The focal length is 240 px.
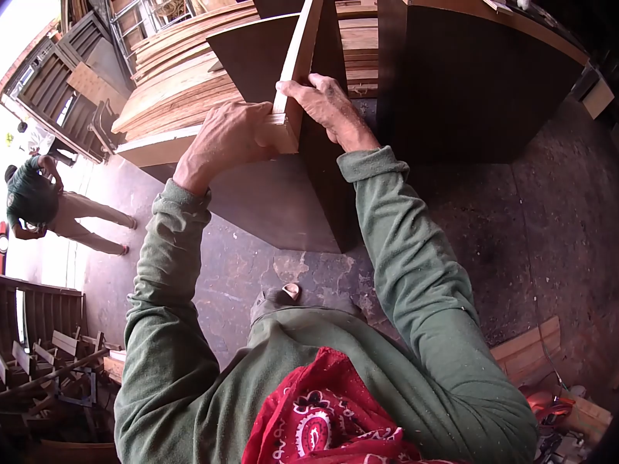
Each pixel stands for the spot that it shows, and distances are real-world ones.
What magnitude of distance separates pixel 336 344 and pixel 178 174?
0.310 m

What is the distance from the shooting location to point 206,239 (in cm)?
159.2

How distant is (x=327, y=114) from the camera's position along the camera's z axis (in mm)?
267

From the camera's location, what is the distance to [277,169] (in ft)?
1.360

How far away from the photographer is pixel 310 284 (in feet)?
4.573

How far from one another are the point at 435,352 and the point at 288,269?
125.4 cm

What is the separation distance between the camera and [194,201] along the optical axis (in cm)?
26.9

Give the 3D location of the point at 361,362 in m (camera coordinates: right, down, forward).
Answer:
(0.059, 0.147, 0.236)

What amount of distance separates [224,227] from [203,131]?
1.401 m

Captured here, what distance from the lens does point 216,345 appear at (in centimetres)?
142.7

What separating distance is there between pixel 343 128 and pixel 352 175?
6.2cm

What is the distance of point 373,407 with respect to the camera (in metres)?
0.149

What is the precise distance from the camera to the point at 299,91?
26.8 cm

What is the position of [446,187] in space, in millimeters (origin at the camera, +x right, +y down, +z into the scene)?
(950, -301, 1432)

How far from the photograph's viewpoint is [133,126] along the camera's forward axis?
6.271ft

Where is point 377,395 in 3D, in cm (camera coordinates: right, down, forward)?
(6.5, 15.3, 17.9)
